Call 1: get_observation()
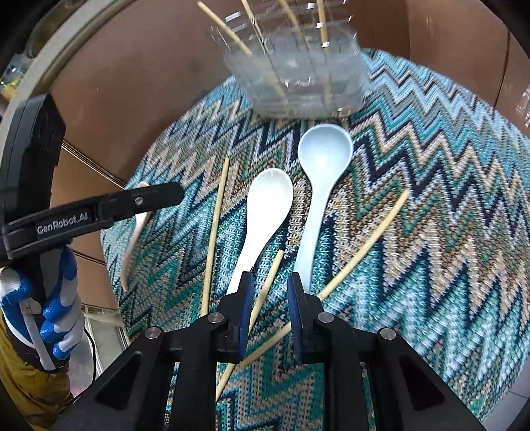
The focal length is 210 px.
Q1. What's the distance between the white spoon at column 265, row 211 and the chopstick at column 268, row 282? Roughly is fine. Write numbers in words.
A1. six centimetres

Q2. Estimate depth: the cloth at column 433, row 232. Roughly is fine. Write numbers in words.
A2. twelve centimetres

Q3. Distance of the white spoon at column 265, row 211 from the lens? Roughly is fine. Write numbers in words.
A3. eighteen centimetres

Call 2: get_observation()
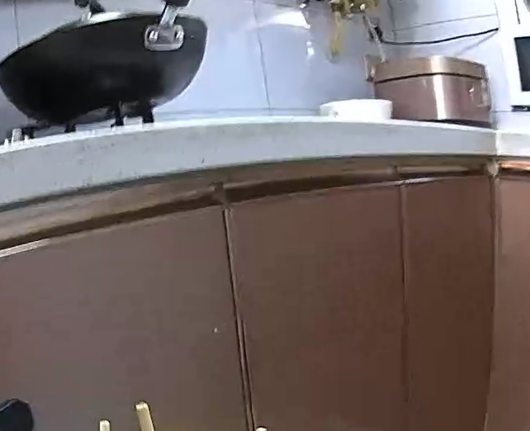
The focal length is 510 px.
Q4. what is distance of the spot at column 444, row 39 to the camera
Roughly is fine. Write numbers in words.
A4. one hundred forty-seven centimetres

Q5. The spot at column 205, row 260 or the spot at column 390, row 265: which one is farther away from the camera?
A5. the spot at column 390, row 265

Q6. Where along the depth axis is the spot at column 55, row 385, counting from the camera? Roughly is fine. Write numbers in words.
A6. thirty-eight centimetres

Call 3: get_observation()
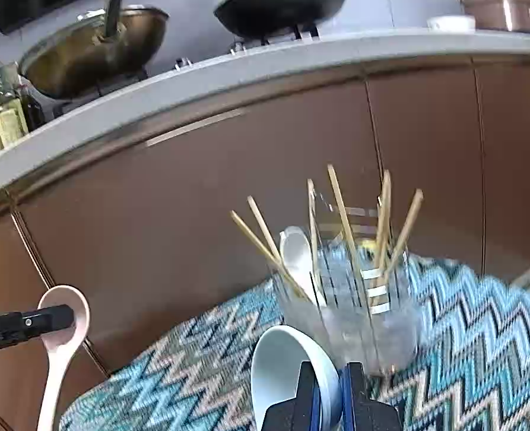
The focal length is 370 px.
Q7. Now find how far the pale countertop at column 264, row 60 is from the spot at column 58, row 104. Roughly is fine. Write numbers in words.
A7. forty-eight centimetres

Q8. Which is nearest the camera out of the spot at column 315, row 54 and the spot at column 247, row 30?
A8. the spot at column 315, row 54

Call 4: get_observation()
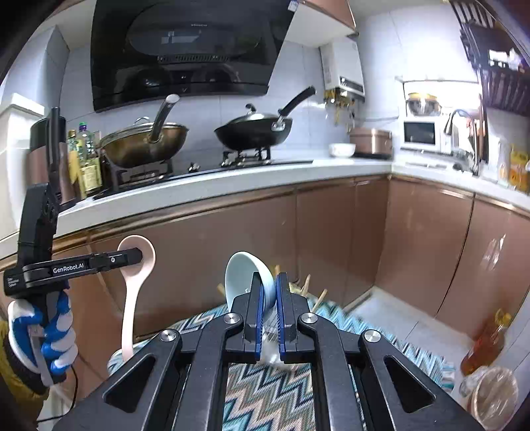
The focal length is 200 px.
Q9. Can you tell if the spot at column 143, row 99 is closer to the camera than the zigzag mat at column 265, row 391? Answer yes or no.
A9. no

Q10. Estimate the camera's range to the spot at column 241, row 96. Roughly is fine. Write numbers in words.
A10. ninety-five centimetres

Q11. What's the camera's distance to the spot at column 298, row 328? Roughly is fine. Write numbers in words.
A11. eight centimetres

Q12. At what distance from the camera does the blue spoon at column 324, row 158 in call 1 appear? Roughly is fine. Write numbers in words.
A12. seventeen centimetres

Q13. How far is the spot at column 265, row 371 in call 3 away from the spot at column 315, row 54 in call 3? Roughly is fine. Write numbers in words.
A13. fifty centimetres

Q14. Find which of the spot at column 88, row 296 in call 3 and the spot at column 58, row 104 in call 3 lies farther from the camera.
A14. the spot at column 58, row 104 in call 3

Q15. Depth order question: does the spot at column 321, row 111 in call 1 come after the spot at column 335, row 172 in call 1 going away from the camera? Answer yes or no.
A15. yes

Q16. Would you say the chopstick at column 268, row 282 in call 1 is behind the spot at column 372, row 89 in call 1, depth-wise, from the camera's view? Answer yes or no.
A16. no

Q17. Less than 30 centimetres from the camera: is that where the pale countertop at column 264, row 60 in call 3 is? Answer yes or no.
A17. no

